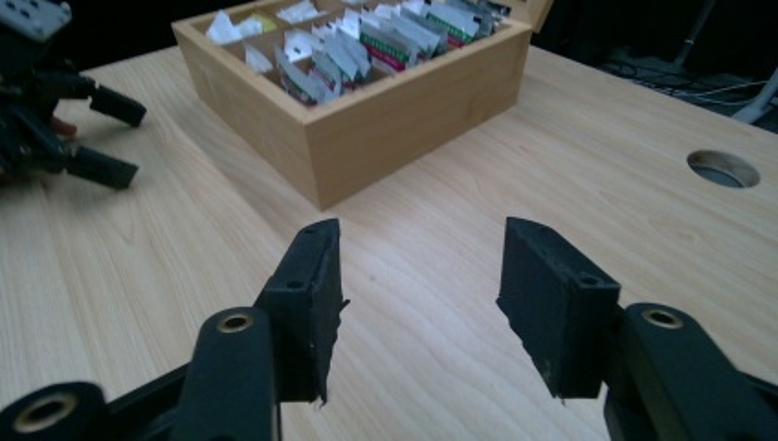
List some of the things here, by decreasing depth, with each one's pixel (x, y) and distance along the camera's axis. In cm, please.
tea bag packet: [250, 26]; 36.7 cm
tea bag packet: [349, 24]; 36.1 cm
tea bag packet: [221, 30]; 35.6 cm
tea bag packet: [300, 45]; 34.5 cm
tea bag packet: [323, 32]; 34.3 cm
tea bag packet: [255, 59]; 32.6 cm
tea bag packet: [391, 52]; 29.6 cm
tea bag packet: [327, 78]; 27.8 cm
tea bag packet: [294, 79]; 27.1 cm
wooden box: [338, 147]; 26.7 cm

